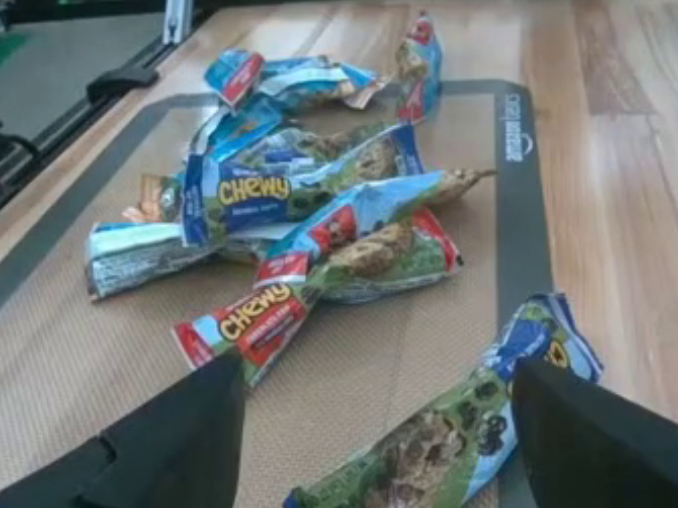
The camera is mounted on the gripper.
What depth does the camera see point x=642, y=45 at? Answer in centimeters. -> 50.2 centimeters
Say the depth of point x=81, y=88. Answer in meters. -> 0.574 meters
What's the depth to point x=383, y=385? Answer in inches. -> 10.3 inches
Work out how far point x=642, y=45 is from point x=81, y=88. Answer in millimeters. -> 461 millimeters
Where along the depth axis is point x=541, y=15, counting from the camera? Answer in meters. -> 0.577 meters
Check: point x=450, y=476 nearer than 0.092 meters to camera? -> Nope
